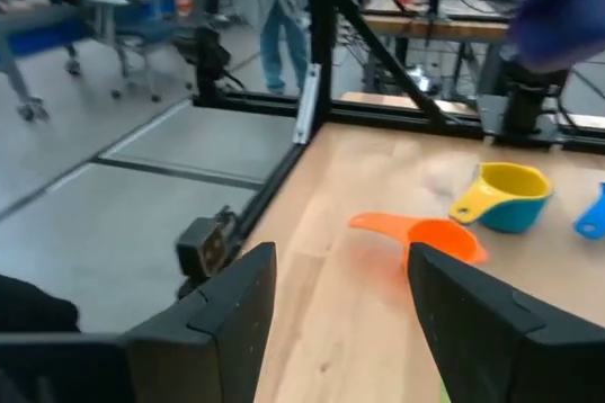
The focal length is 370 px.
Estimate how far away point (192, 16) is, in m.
0.677
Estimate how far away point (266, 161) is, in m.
2.210
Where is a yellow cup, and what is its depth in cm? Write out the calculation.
Position in the image: (503, 200)
Edge pixels: (467, 189), (544, 204)
Size in pixels = sqrt((544 - 467)^2 + (204 - 189)^2) = 78 px
Actual size: about 8.5 cm
Depth = focal length * actual size / size in pixels = 370 * 8.5 / 78 = 40.3 cm
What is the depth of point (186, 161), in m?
2.206
